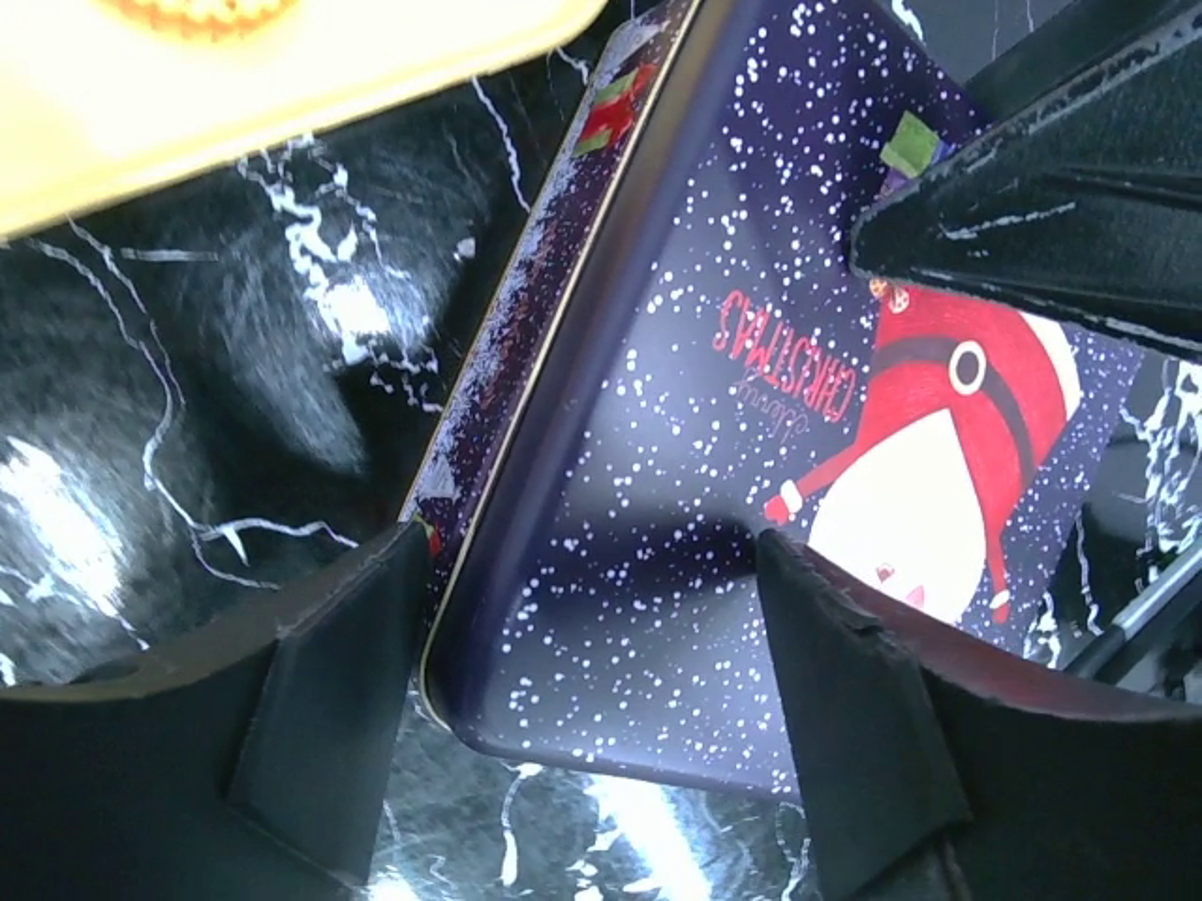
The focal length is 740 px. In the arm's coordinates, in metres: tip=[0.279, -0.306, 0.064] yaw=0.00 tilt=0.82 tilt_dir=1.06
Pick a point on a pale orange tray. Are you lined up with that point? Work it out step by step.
Pale orange tray: pixel (119, 107)
Where the gripper would land if lowered vertically: (594, 552)
Error right in the image ≈ -0.079 m
Error up in the image ≈ 0.086 m
Image right, in the arm's axes = (cos(yaw), sin(yaw)) = (cos(0.00), sin(0.00)) = (1.000, 0.000)
Image up, in the arm's axes = (-sin(yaw), cos(yaw)) = (0.000, 1.000)
Move = error right × image right + error up × image up = -0.079 × (1.000, 0.000) + 0.086 × (0.000, 1.000) = (-0.079, 0.086) m
New position = tip + move = (0.279, -0.306) + (-0.079, 0.086) = (0.200, -0.220) m
Distance to move = √((-0.079)² + 0.086²) = 0.117 m
Lined up (within 0.02 m)? 0.117 ≥ 0.02, so no
